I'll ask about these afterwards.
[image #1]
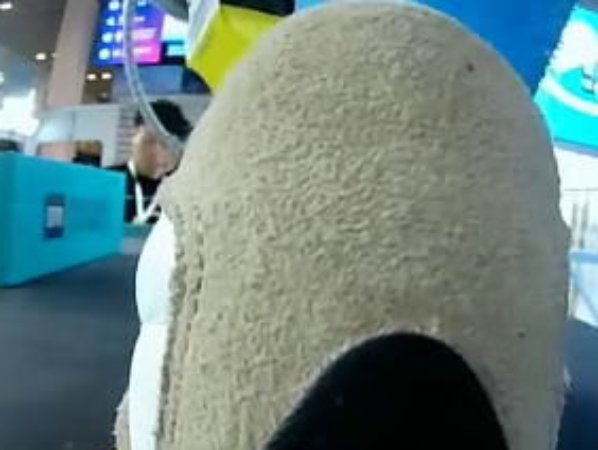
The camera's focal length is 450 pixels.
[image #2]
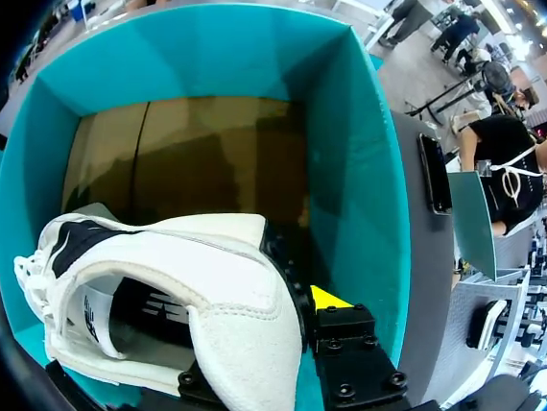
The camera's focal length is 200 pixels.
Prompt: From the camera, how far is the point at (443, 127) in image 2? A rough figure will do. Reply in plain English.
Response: Somewhere near 1.50 meters.

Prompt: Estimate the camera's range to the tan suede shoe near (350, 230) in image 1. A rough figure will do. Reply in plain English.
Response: Maybe 0.05 meters.

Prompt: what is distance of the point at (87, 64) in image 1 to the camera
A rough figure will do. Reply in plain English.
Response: It's 5.94 meters away.

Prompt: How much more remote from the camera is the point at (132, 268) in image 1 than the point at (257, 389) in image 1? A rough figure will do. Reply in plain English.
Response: That's about 0.53 meters.

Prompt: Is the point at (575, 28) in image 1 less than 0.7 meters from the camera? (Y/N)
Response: N

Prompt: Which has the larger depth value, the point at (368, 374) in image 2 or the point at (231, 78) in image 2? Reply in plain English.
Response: The point at (231, 78) in image 2 is deeper.

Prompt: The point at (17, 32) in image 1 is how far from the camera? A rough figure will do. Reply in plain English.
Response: That's 5.83 meters.

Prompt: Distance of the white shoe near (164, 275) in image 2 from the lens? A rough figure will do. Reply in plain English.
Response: 0.05 meters or so.

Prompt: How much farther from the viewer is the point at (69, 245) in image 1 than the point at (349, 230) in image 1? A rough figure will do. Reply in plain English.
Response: 0.48 meters farther.

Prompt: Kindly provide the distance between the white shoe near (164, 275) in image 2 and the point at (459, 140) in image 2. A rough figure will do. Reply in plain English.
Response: Estimated: 2.81 meters.

